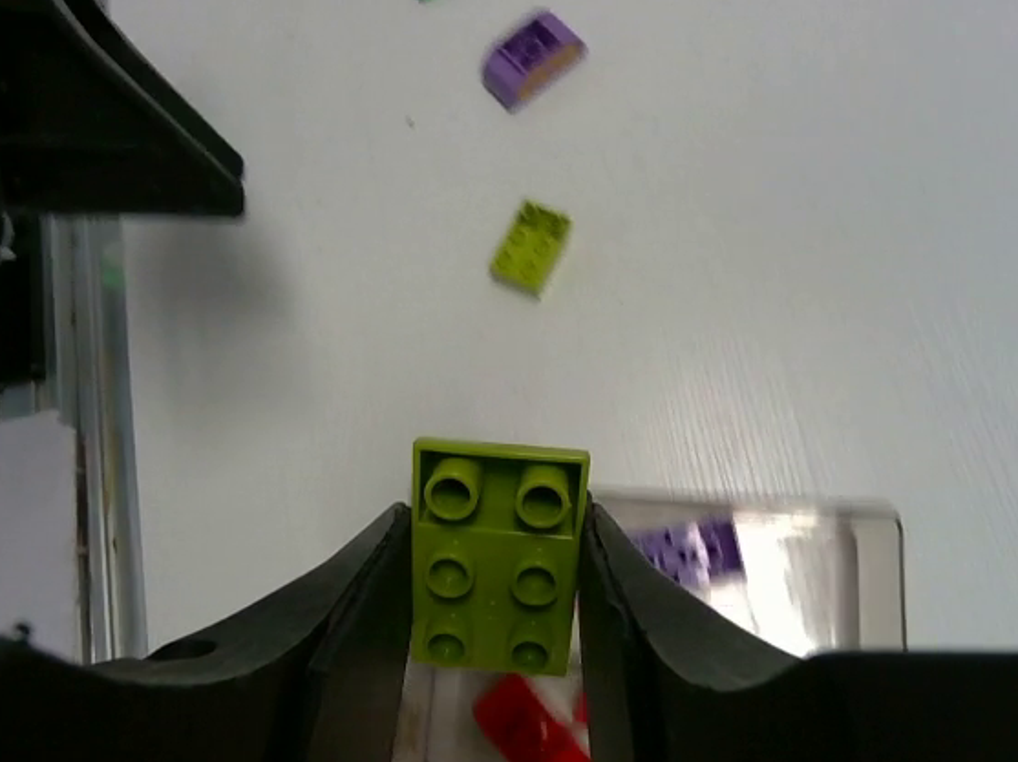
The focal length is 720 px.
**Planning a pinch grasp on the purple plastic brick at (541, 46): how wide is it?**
38 millimeters

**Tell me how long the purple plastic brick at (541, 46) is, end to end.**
61 millimeters

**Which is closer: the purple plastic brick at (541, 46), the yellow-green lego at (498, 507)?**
The yellow-green lego

